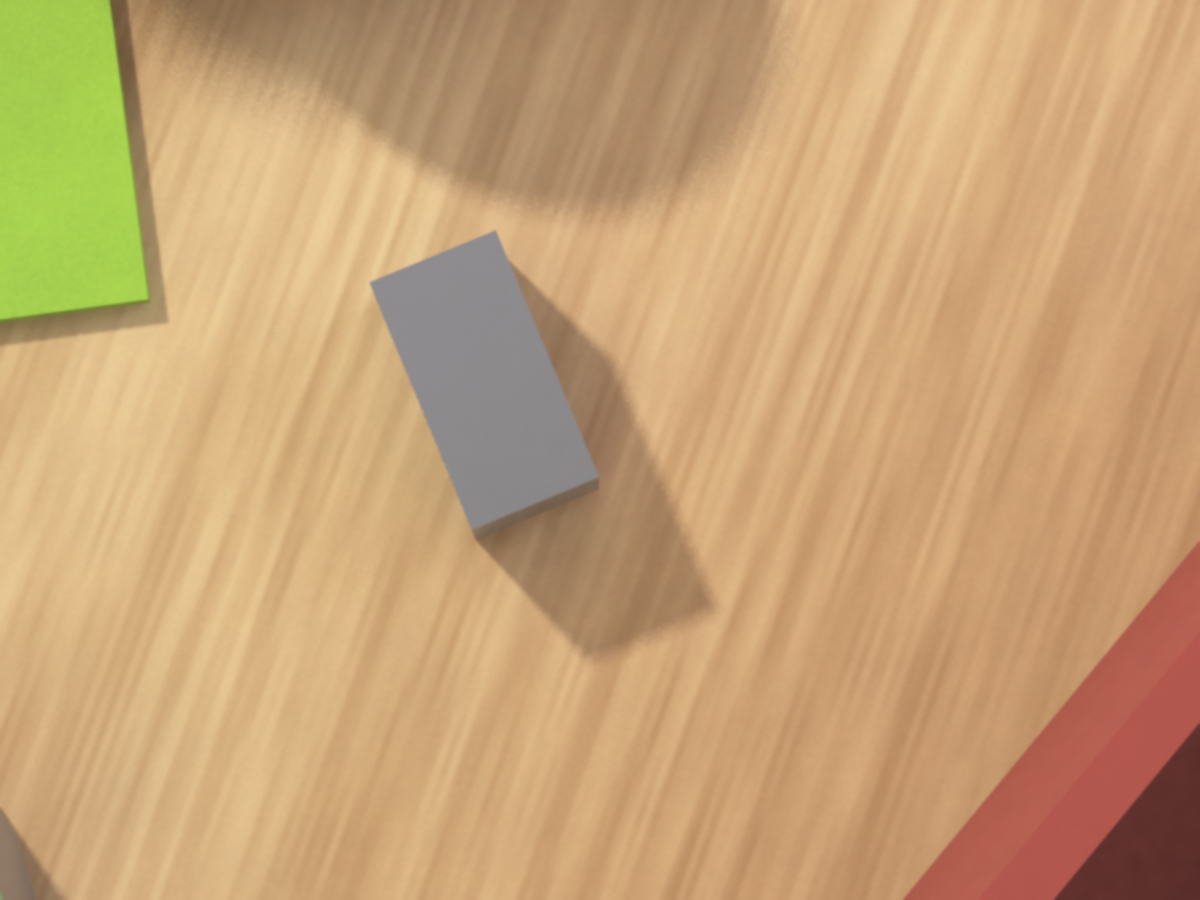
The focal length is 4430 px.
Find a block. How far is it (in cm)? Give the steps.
Position in the image: (485, 385)
Opposite edges: (432, 256), (539, 513)
Apparent size = sqrt((539 - 432)^2 + (513 - 256)^2) = 278 px
Real size: about 4.3 cm
Distance = focal length * real size / apparent size = 4430 * 4.3 / 278 = 68.5 cm
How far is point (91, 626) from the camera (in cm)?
69.4
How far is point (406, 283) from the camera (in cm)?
67.5
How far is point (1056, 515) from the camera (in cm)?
69.6
